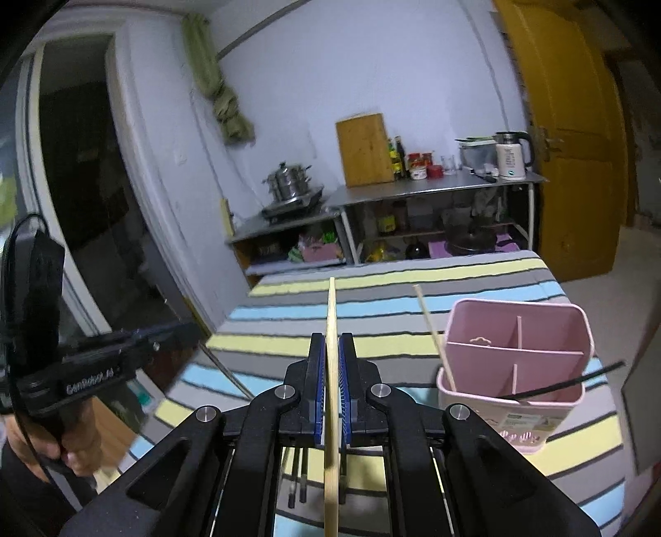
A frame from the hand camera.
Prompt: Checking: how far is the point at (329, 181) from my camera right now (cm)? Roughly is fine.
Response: about 163 centimetres

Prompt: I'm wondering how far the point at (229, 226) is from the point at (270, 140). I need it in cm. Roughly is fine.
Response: about 68 centimetres

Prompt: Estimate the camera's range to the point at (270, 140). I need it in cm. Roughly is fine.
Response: about 156 centimetres

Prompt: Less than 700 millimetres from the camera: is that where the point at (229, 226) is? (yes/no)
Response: no

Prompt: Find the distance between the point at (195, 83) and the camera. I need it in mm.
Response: about 1125 millimetres

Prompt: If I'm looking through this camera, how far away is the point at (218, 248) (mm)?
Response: about 1420 millimetres

